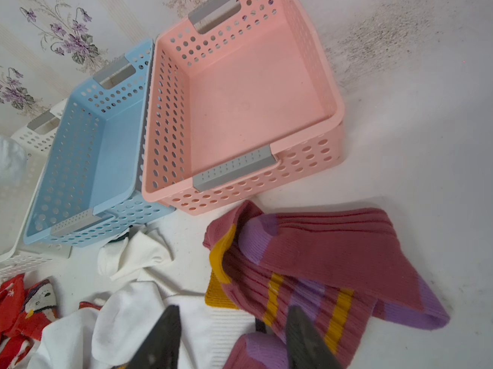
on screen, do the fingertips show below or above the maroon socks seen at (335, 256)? In the image, the fingertips are below the maroon socks seen at (335, 256).
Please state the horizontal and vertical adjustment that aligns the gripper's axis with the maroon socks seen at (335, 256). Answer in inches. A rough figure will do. To center the maroon socks seen at (335, 256) on the tool axis, the gripper moves 3 in to the right and 2 in down.
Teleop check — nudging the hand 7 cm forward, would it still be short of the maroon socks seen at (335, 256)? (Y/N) Y.
